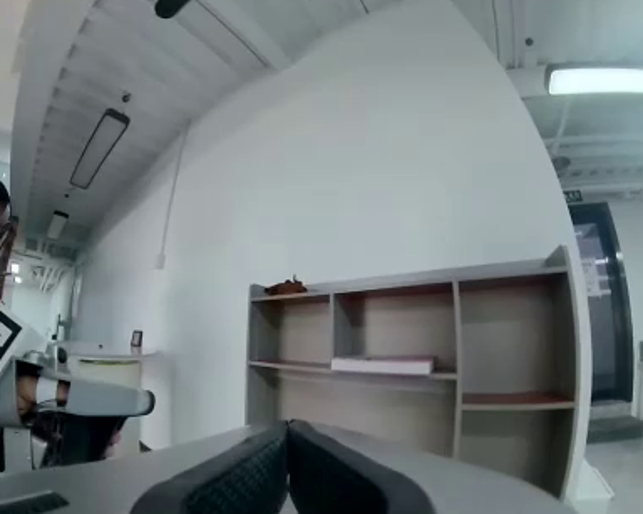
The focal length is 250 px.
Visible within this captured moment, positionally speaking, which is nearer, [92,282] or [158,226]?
[158,226]

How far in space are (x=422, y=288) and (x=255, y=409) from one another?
0.689 m

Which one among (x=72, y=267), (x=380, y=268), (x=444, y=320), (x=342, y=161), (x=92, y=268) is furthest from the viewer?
(x=72, y=267)

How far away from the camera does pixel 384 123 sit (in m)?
0.974

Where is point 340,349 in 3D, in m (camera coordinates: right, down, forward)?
(0.059, 0.262, 0.696)

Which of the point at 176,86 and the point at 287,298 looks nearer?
the point at 287,298

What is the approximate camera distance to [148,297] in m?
1.631

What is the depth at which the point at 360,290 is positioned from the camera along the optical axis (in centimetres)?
67.6

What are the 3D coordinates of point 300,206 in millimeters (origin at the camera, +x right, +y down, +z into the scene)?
(-85, -212, 1067)

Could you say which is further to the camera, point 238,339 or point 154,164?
point 154,164

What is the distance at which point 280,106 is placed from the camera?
4.524ft

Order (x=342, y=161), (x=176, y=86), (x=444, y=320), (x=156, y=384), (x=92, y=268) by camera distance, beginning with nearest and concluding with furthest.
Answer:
(x=444, y=320)
(x=342, y=161)
(x=156, y=384)
(x=176, y=86)
(x=92, y=268)

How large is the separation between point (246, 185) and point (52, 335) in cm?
605.1

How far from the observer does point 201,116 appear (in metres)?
1.986

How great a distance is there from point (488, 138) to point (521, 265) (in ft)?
1.465

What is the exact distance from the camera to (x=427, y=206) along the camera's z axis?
795 millimetres

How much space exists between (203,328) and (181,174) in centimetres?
134.6

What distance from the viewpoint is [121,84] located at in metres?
1.543

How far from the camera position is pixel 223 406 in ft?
3.225

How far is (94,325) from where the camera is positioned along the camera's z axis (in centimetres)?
238.0

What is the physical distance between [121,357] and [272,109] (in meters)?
1.598

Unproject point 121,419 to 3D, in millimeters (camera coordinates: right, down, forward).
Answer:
(-180, 143, 156)

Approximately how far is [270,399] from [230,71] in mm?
2190
